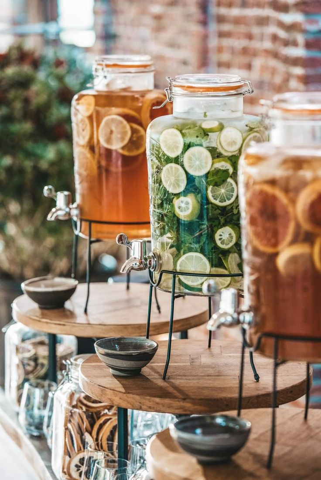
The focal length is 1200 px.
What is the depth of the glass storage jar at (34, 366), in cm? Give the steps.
Opposite edges: (16, 322), (16, 412)
Actual size: about 20.3 cm
Size in pixels = 412 - 322 = 90 px
Depth = focal length * actual size / size in pixels = 1200 * 20.3 / 90 = 270.7 cm
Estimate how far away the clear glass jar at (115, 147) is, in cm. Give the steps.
Opposite edges: (114, 55), (114, 239)
Actual size: about 34.1 cm
Size in pixels = 239 - 55 = 184 px
Depth = focal length * actual size / size in pixels = 1200 * 34.1 / 184 = 222.4 cm
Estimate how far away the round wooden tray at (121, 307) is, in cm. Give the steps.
Opposite edges: (12, 310), (208, 310)
Actual size: about 36.9 cm
Size in pixels = 208 - 12 = 196 px
Depth = focal length * actual size / size in pixels = 1200 * 36.9 / 196 = 225.9 cm
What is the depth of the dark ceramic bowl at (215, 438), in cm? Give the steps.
Opposite edges: (169, 432), (250, 432)
Actual size: about 10.9 cm
Size in pixels = 250 - 169 = 81 px
Depth = focal length * actual size / size in pixels = 1200 * 10.9 / 81 = 161.5 cm
